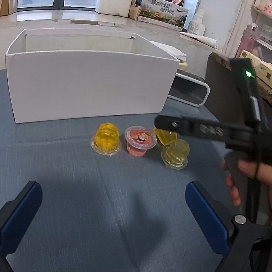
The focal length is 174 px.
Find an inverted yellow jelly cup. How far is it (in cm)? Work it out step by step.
Location: (106, 139)
Endpoints: (100, 154), (115, 125)
Size in pixels = √((115 - 100)² + (154 - 125)²) = 33 px
Physical size ≈ 4.7 cm
Depth = focal length × physical size / size in pixels = 174 × 4.7 / 33 = 24.8 cm
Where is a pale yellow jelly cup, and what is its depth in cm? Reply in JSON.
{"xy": [175, 154], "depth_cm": 25.1}
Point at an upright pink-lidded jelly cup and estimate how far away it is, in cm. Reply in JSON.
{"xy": [140, 141], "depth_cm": 23.9}
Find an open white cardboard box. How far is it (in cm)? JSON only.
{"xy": [87, 86], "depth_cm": 25.8}
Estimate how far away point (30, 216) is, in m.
0.086
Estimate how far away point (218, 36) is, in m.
0.650
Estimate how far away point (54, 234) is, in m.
0.151
